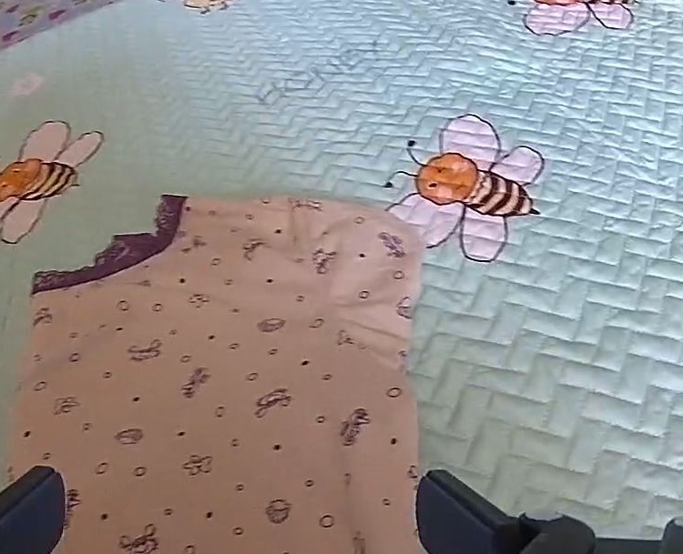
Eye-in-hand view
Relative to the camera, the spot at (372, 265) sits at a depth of 385 millimeters.
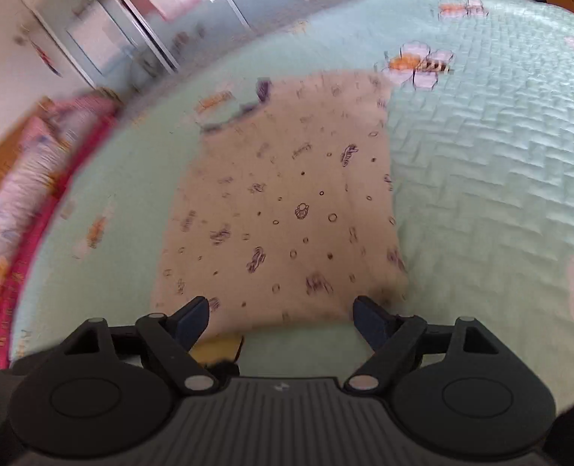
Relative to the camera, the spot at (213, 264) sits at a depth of 208 millimeters.
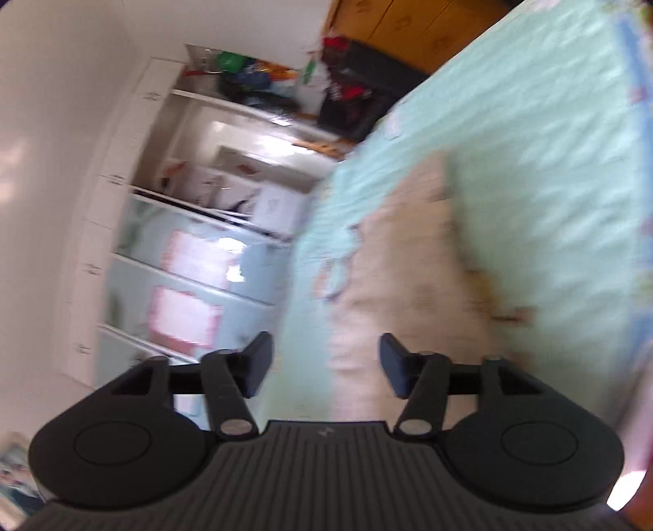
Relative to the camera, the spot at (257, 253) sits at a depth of 2510 millimeters.
